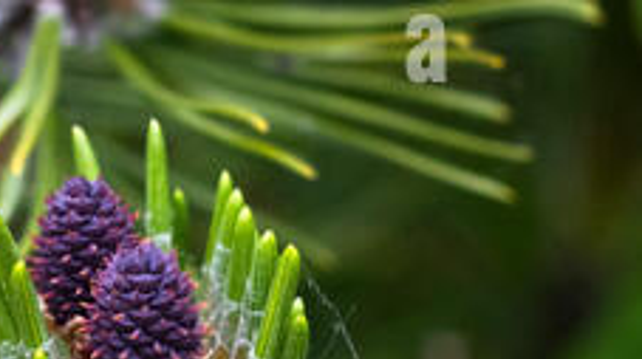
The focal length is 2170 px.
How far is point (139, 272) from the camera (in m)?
0.160
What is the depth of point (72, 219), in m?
0.165
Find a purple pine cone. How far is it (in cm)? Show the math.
Pixel: (77, 244)
Edges: (52, 315), (100, 179)
Apparent span = sqrt((100 - 52)**2 + (315 - 179)**2) = 144 px
Actual span ~ 1.1 cm
Distance from the camera = focal length * actual span / apparent span = 2170 * 1.1 / 144 = 16.6 cm
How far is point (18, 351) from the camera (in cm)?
16.4
